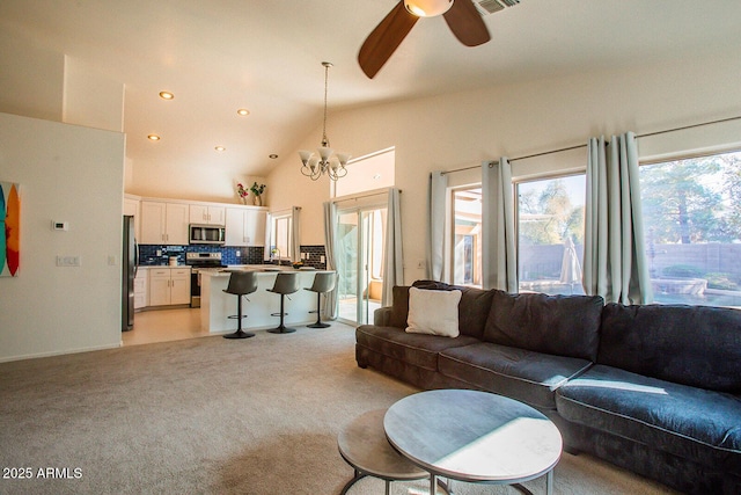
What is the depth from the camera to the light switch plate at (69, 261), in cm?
426.6
